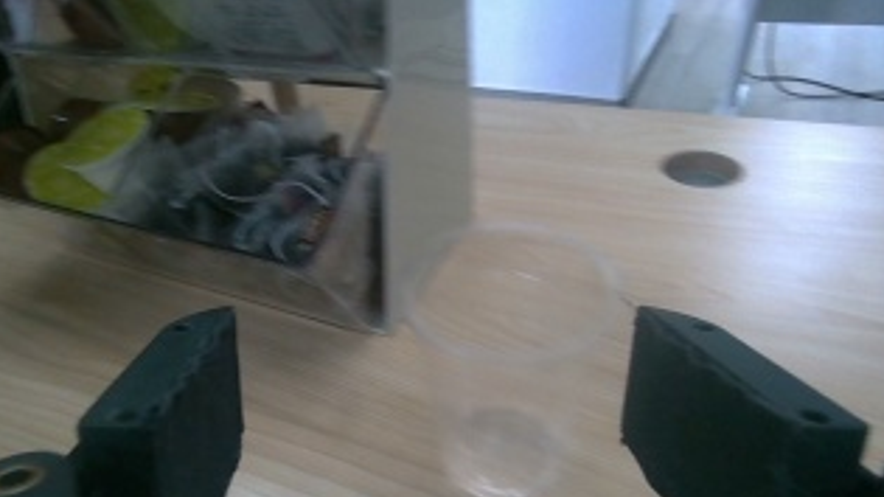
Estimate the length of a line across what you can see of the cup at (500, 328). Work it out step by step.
Real size ≈ 10.9 cm
Edge pixels: (453, 481), (534, 224)
Size in the image = √((534 - 453)² + (481 - 224)²) = 269 px
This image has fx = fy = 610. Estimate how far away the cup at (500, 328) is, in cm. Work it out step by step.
Depth = focal length × real size / size in the image = 610 × 10.9 / 269 = 24.7 cm
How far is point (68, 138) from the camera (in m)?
0.343
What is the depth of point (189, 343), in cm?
8.5
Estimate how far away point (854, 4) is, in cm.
144.7
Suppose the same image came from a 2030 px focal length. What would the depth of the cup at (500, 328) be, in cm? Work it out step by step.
Depth = focal length × real size / size in the image = 2030 × 10.9 / 269 = 82.3 cm
